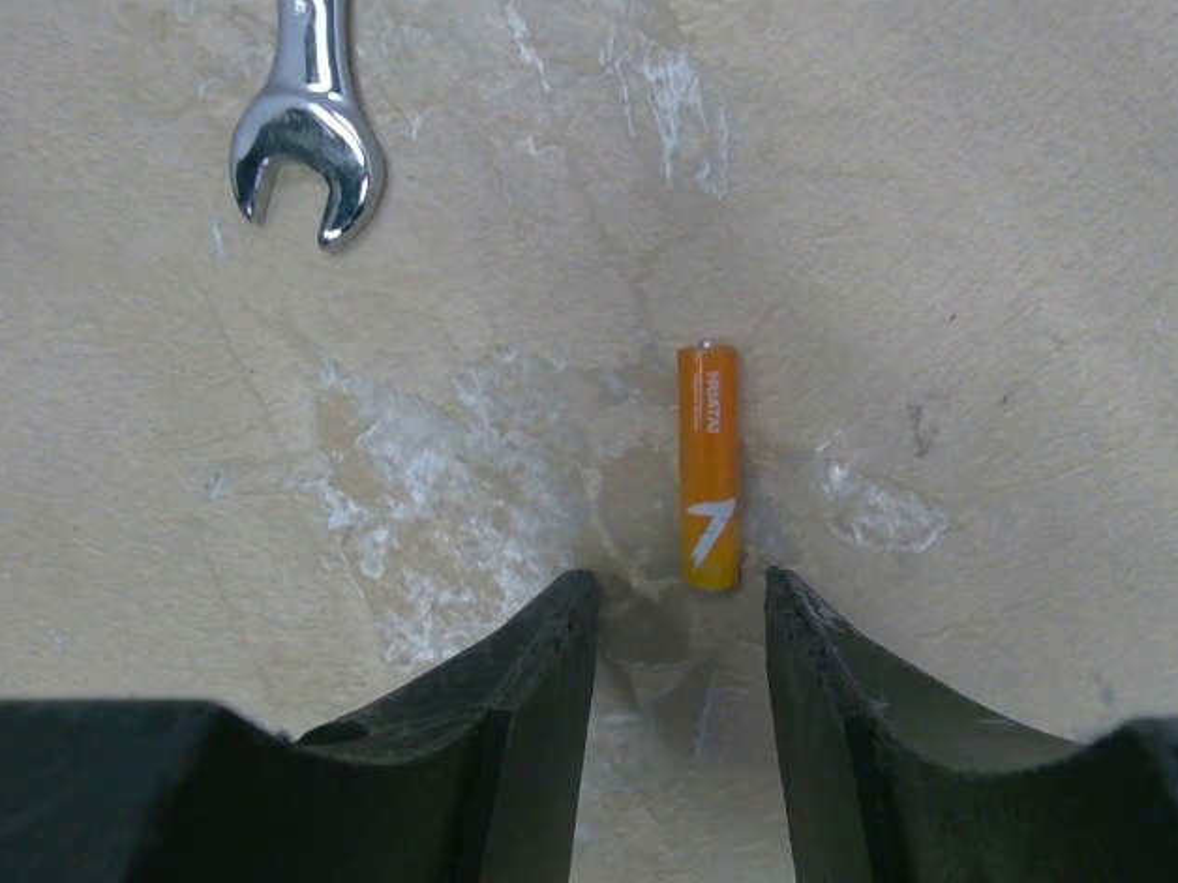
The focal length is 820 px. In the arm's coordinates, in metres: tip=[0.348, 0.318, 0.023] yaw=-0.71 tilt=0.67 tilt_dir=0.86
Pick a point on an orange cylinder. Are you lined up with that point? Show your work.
Orange cylinder: pixel (709, 362)
Going straight down, the gripper lands at: (678, 580)
Gap right in the image ≈ 0.004 m
Gap up in the image ≈ 0.041 m
Image right, in the arm's axes = (cos(yaw), sin(yaw)) = (cos(-0.71), sin(-0.71)) = (0.758, -0.652)
Image up, in the arm's axes = (-sin(yaw), cos(yaw)) = (0.652, 0.758)
Move = gap right × image right + gap up × image up = 0.004 × (0.758, -0.652) + 0.041 × (0.652, 0.758) = (0.030, 0.028) m
Goal = tip + move = (0.348, 0.318) + (0.030, 0.028) = (0.378, 0.346) m
Distance to move = √(0.030² + 0.028²) = 0.041 m
Lined up (within 0.02 m)? 0.041 ≥ 0.02, so no
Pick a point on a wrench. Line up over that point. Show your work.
Wrench: pixel (301, 124)
Going straight down, the gripper lands at: (678, 580)
Gap right in the image ≈ -0.063 m
Gap up in the image ≈ 0.080 m
Image right, in the arm's axes = (cos(yaw), sin(yaw)) = (cos(-0.71), sin(-0.71)) = (0.758, -0.652)
Image up, in the arm's axes = (-sin(yaw), cos(yaw)) = (0.652, 0.758)
Move = gap right × image right + gap up × image up = -0.063 × (0.758, -0.652) + 0.080 × (0.652, 0.758) = (0.004, 0.102) m
Goal = tip + move = (0.348, 0.318) + (0.004, 0.102) = (0.352, 0.420) m
Distance to move = √(0.004² + 0.102²) = 0.102 m
Already lined up (within 0.02 m)? 0.102 ≥ 0.02, so no
